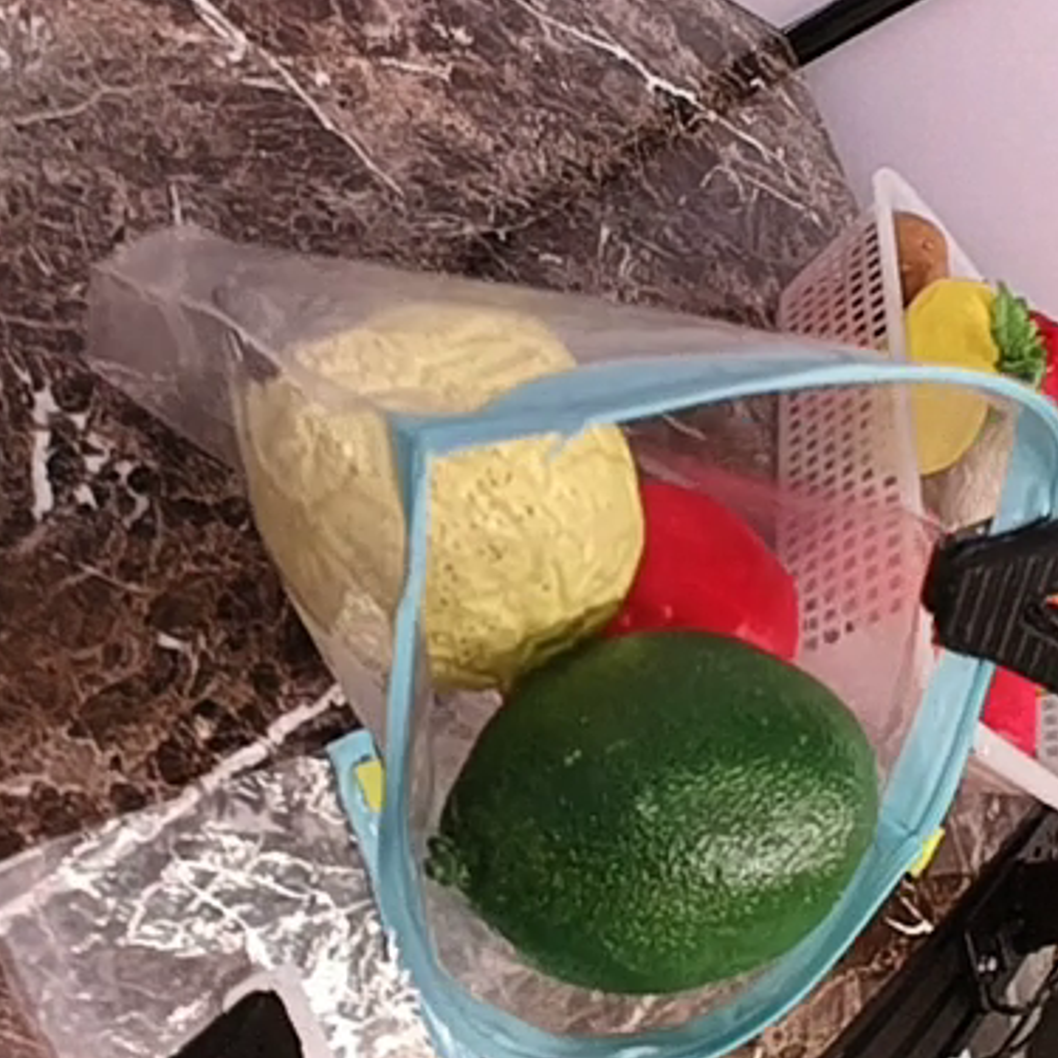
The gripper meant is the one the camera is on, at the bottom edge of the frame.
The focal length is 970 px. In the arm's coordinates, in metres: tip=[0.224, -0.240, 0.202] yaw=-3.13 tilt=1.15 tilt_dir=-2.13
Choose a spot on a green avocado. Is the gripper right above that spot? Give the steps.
Green avocado: pixel (658, 813)
Going straight down, the gripper lands at: (97, 965)
Error right in the image ≈ 0.026 m
Error up in the image ≈ 0.032 m
Image right, in the arm's axes = (cos(yaw), sin(yaw)) = (cos(-3.13), sin(-3.13)) = (-1.000, -0.012)
Image up, in the arm's axes = (-sin(yaw), cos(yaw)) = (0.012, -1.000)
Move = error right × image right + error up × image up = 0.026 × (-1.000, -0.012) + 0.032 × (0.012, -1.000) = (-0.026, -0.032) m
Target = tip + move = (0.224, -0.240) + (-0.026, -0.032) = (0.198, -0.272) m
Length of the move = √((-0.026)² + (-0.032)²) = 0.041 m
Lined up (within 0.02 m)? 0.041 ≥ 0.02, so no
